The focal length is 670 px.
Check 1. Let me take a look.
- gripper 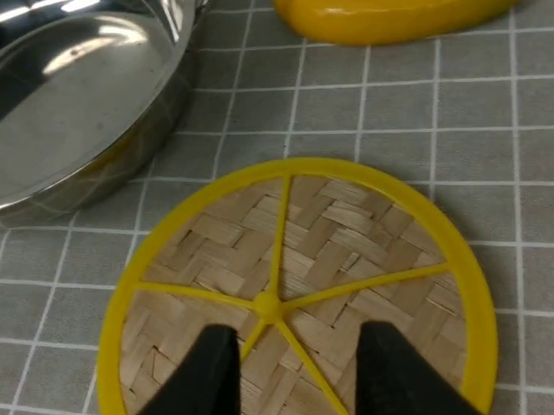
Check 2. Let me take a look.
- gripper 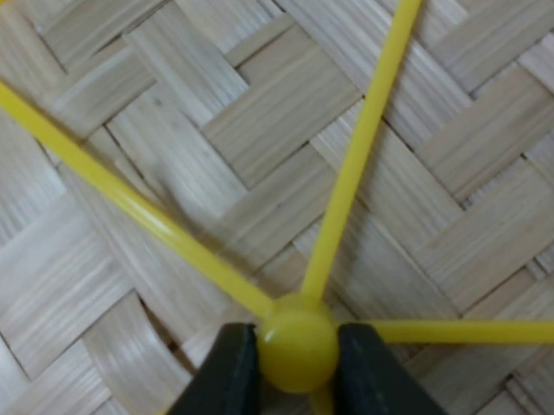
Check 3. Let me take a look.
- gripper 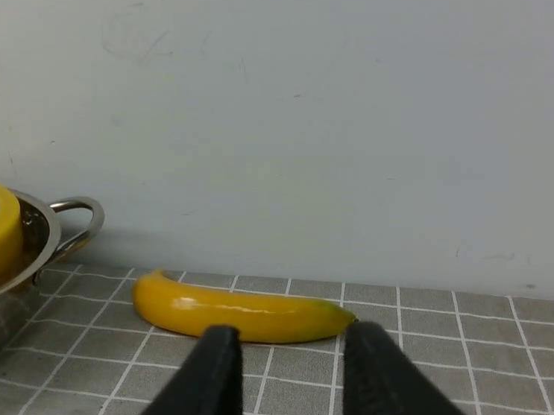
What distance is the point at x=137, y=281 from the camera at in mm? Roughly 551 mm
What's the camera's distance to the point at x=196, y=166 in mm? Roughly 595 mm
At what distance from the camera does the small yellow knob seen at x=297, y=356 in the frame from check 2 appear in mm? Roughly 106 mm
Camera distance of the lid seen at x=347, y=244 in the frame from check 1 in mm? Roughly 381 mm
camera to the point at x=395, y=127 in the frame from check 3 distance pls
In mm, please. Roughly 564 mm
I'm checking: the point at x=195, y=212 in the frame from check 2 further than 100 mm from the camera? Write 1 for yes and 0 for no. 1
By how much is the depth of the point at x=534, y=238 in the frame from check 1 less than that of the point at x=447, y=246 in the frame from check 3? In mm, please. 226 mm
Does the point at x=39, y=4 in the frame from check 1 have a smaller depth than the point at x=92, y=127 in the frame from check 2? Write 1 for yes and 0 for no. 0
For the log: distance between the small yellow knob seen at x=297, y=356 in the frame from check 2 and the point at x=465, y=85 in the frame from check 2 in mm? Roughly 65 mm
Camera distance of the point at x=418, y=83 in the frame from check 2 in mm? Roughly 137 mm
